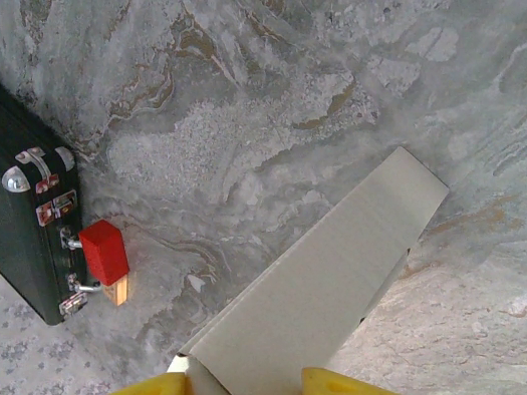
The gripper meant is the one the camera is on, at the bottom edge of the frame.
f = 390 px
<question>Are my finger tips less than 19 centimeters off from the black case located at (6, 170)? Return a boolean.</question>
<answer>false</answer>
<question>Left of the end effector or right of it, where's the red block located at (102, 243)? Reply in plain English.</question>
<answer>From what I can see, left.</answer>
<question>vertical offset of the paper box located at (294, 316) from the tool axis in the gripper's own frame, in centimetres? Reply in plain English.</question>
<answer>It's 0.9 centimeters up.</answer>
<question>fingertips to the red block located at (102, 243), forward component along the tool axis only, in centimetres? Reply in plain English.</question>
<answer>Estimated 26.9 centimeters.</answer>
<question>Given the gripper's current pointing direction, how far ahead of the fingertips is the paper box located at (294, 316), in centimetres? Reply in plain English.</question>
<answer>About 1.7 centimeters.</answer>
<question>Must the jaws be moved left so they line up with the paper box located at (294, 316)? Return a boolean.</question>
<answer>false</answer>
